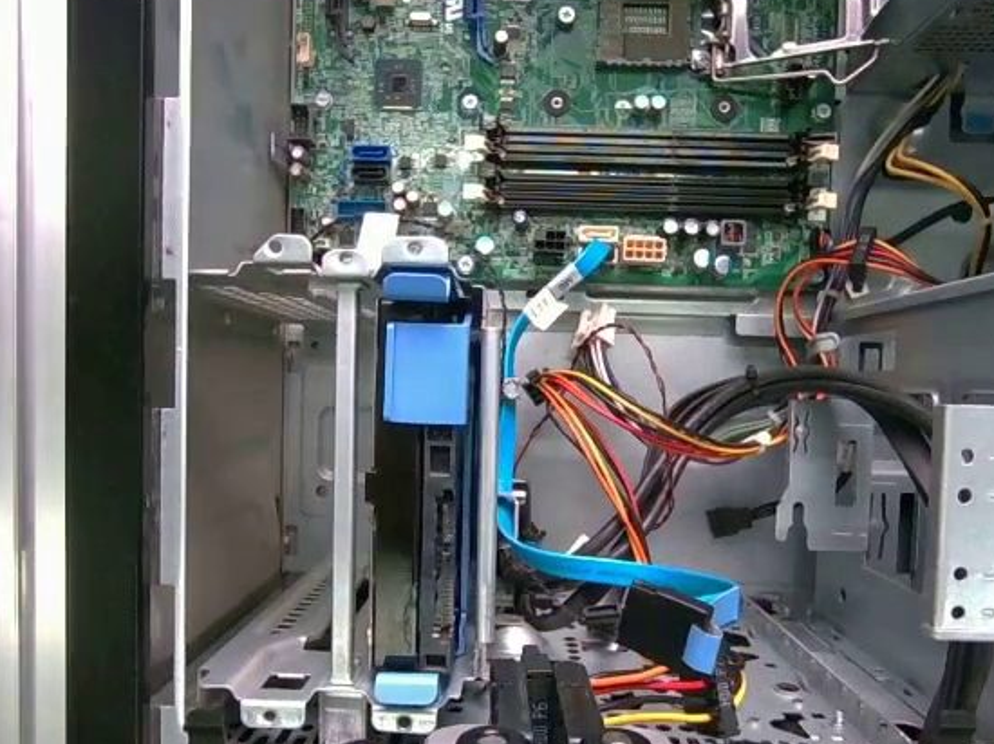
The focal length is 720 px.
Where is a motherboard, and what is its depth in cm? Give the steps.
Location: (537, 116)
Endpoints: (291, 127), (832, 131)
Span in pixels = √((832 - 291)² + (131 - 127)²) = 541 px
Real span ≈ 24.5 cm
Distance from the camera = focal length × real span / span in pixels = 720 × 24.5 / 541 = 32.6 cm
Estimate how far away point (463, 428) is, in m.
0.197
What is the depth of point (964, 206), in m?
0.330
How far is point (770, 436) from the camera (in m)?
0.290
